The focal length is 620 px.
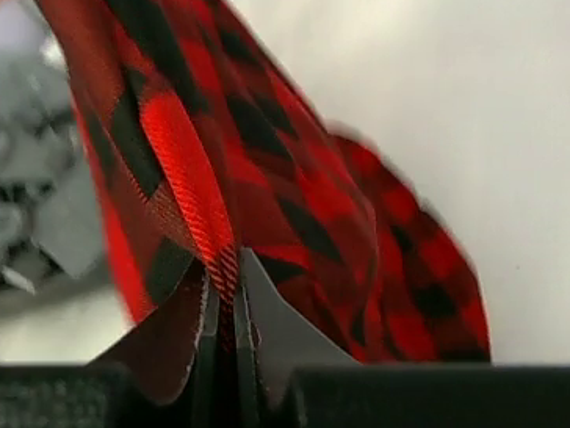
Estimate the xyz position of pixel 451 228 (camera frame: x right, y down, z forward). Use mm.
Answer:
(160, 13, 610)

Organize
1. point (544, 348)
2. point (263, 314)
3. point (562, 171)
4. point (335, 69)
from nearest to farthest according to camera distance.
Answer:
1. point (263, 314)
2. point (544, 348)
3. point (562, 171)
4. point (335, 69)

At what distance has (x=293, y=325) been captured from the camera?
9.5 centimetres

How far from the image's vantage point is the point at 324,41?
84.3cm

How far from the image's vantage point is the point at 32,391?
3.3 centimetres

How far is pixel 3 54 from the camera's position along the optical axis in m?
0.788

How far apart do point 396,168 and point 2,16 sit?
0.859 m

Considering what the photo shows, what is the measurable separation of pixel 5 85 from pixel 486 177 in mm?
585

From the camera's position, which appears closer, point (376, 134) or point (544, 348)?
point (544, 348)

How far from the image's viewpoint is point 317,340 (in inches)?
3.52

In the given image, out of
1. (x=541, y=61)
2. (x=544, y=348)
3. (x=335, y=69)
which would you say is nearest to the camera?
(x=544, y=348)

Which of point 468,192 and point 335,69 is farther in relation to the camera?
point 335,69

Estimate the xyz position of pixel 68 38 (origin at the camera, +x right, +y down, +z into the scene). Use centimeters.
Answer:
(-4.9, -3.9, 13.2)

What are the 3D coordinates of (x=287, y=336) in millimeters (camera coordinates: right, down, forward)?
(0, 18, 91)

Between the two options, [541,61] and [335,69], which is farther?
[335,69]

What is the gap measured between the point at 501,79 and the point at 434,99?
2.92 inches

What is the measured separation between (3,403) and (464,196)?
0.623 meters

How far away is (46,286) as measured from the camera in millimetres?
646

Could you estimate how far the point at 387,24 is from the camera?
0.811 meters

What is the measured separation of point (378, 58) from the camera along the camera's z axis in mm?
781

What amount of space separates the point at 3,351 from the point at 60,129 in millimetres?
286

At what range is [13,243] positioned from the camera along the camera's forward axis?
1.993 ft

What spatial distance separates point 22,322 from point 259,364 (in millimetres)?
762
